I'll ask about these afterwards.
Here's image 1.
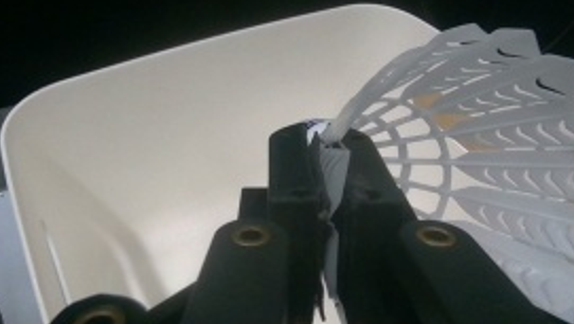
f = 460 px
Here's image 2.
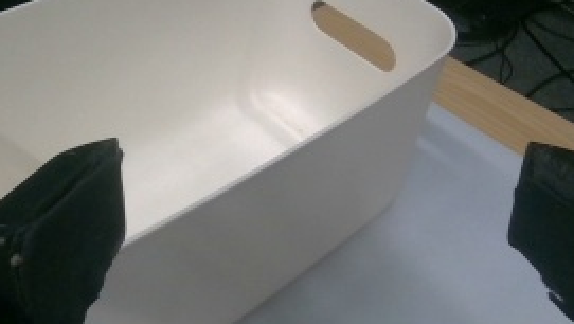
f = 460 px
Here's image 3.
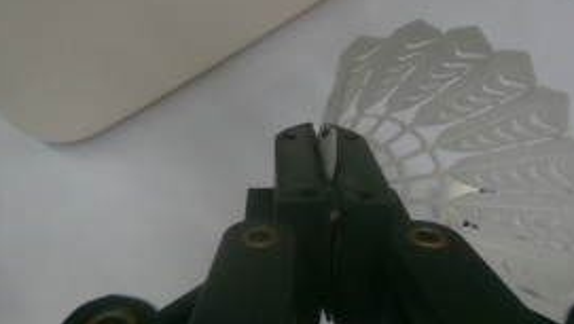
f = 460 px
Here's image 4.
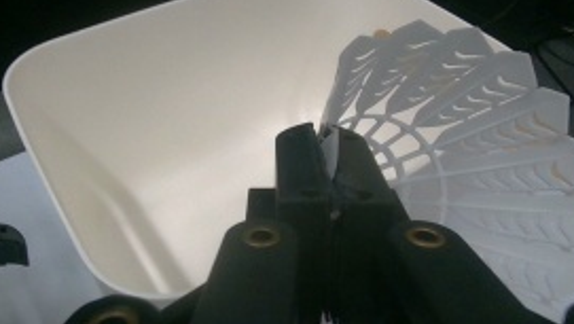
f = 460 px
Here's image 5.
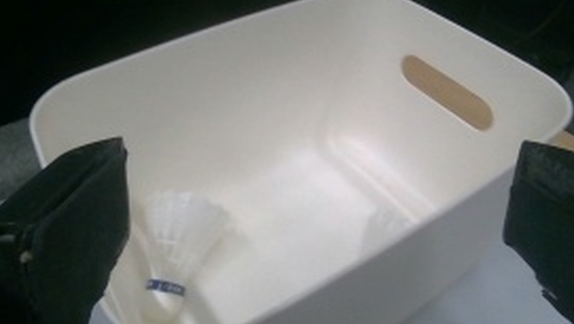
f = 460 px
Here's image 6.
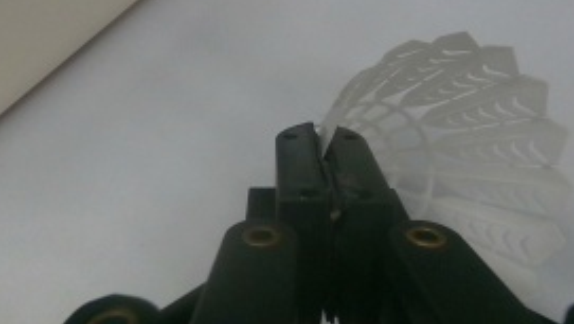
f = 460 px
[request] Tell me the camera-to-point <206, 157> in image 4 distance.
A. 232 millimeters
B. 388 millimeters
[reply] B
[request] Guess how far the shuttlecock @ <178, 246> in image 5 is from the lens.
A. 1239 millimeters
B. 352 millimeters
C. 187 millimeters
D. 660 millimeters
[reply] B
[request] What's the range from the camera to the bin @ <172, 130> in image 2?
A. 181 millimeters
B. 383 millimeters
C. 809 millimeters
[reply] B
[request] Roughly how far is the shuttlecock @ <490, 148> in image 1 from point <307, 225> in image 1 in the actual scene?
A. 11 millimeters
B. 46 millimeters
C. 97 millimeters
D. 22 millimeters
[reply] C
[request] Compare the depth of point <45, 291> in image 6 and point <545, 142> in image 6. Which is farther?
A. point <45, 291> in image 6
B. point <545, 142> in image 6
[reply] A
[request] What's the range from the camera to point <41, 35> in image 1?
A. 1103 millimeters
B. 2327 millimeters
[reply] A
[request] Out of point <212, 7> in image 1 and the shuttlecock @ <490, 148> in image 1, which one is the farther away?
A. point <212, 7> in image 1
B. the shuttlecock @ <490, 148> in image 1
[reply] A
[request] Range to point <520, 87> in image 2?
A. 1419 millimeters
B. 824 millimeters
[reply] A
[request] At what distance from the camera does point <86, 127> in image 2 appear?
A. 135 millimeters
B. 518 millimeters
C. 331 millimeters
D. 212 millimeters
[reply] C
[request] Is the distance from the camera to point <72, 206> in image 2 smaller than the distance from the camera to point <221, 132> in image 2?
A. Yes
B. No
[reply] A
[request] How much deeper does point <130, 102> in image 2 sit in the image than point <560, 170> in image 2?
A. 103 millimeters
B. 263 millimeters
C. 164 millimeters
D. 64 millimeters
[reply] B
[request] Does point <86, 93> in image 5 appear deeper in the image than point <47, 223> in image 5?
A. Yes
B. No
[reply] A
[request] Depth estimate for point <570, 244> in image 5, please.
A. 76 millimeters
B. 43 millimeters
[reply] A
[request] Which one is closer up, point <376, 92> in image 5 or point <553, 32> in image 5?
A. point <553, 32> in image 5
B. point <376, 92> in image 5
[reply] B
